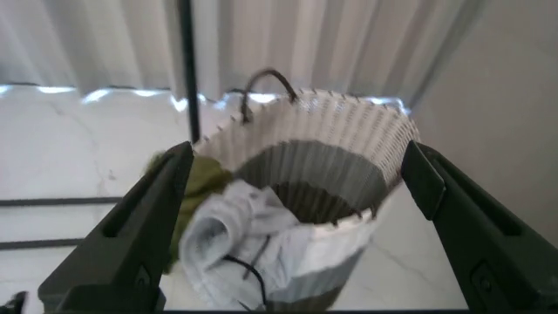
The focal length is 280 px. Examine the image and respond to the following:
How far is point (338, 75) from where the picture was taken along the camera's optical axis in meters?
1.364

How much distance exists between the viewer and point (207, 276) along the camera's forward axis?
33.2 cm

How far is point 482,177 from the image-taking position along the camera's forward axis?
932 mm

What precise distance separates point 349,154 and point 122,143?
0.863m

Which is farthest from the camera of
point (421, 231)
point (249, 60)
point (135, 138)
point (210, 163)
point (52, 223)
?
point (249, 60)

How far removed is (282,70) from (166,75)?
1.748 ft

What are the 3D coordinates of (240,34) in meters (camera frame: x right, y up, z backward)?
(-0.156, 0.519, -1.191)

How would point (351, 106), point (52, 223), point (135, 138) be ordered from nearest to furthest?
point (351, 106) → point (52, 223) → point (135, 138)

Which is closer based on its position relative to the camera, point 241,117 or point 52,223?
point 241,117

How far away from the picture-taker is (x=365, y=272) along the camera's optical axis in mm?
833

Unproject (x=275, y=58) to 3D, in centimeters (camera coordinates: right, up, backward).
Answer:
(-0.5, 44.6, -128.4)

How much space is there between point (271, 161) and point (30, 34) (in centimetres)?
114.6

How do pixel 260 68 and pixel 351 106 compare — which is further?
pixel 260 68

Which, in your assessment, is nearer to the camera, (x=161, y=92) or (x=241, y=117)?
(x=241, y=117)

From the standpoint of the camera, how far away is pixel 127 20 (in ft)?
3.620

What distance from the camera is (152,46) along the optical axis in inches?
47.07

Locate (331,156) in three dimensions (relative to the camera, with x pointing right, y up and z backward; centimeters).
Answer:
(14.7, 0.1, -75.6)

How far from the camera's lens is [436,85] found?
1169 mm

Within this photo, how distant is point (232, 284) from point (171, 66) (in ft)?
3.592

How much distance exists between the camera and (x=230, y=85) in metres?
1.357

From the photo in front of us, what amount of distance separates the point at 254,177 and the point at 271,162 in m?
0.062

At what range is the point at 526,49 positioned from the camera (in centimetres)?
82.5

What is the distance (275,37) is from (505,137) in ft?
3.018
